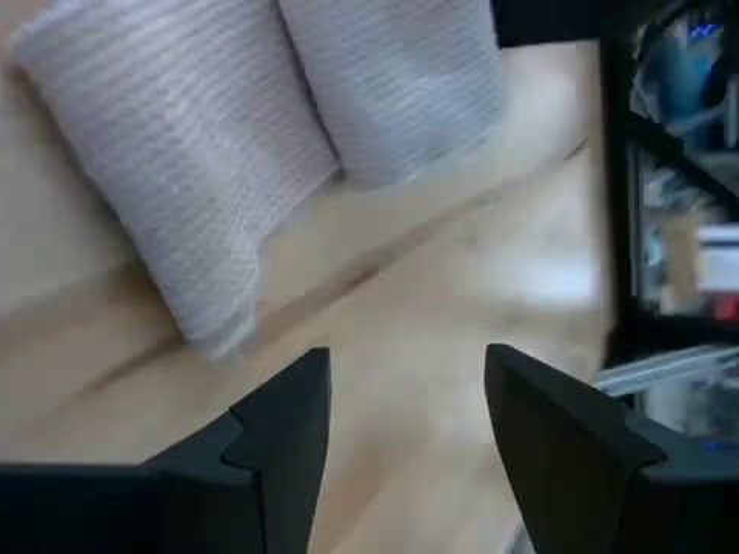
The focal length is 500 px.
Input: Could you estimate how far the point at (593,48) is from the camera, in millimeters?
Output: 440
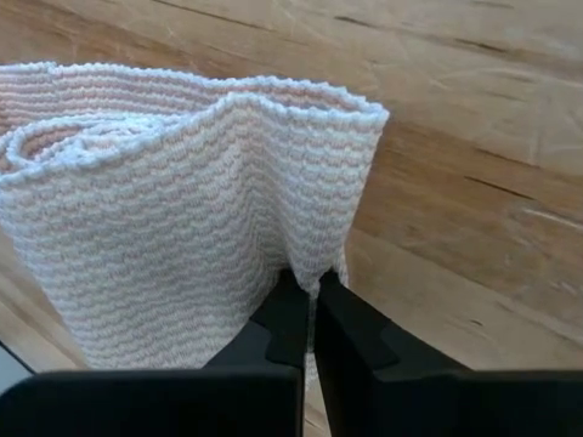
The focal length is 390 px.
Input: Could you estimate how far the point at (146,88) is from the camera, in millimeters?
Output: 100
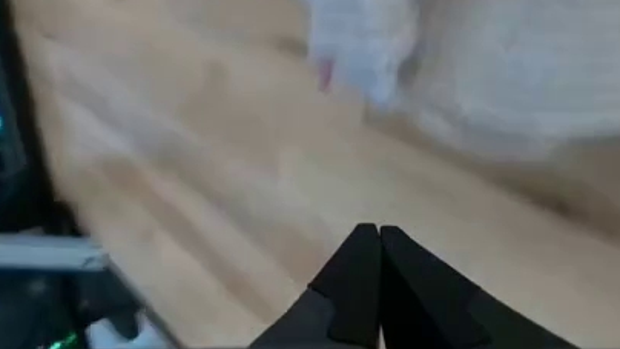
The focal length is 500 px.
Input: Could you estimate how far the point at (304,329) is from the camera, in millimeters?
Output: 63
